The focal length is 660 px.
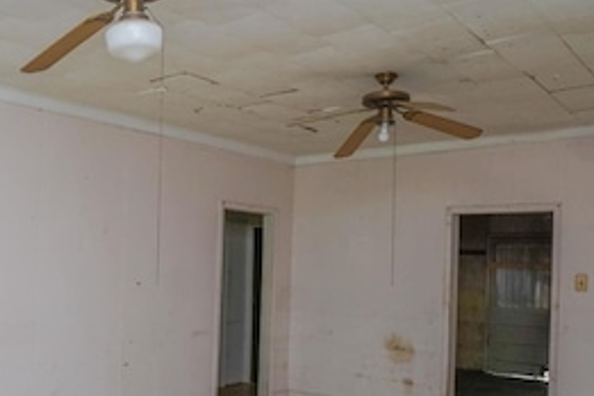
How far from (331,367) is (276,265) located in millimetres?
1164

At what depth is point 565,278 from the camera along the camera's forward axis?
575cm

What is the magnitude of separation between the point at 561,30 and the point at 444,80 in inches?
33.8

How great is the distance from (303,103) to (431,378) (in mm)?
2857

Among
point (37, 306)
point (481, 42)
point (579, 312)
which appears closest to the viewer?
point (481, 42)

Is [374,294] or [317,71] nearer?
[317,71]

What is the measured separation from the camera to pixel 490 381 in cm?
930

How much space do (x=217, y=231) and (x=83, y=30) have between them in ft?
12.0

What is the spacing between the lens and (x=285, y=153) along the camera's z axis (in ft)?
22.4

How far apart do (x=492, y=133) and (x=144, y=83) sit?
10.0 ft

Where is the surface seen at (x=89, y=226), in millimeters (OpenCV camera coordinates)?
(-1574, 211, 4835)

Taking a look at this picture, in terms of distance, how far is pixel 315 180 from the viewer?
22.9ft

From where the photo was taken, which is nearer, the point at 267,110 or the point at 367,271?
the point at 267,110

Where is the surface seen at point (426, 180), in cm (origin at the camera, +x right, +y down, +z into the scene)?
(111, -12, 639)

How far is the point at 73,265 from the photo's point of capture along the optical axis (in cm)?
468

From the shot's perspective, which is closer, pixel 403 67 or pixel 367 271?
pixel 403 67

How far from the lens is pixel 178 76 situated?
4114mm

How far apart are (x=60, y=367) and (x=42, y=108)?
6.14 ft

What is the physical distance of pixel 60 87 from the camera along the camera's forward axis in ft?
14.0

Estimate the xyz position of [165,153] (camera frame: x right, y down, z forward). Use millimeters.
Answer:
(-1132, -368, 5566)

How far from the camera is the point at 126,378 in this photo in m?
5.06

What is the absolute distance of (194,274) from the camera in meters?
5.78

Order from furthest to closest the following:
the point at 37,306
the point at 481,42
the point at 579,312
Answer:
the point at 579,312
the point at 37,306
the point at 481,42
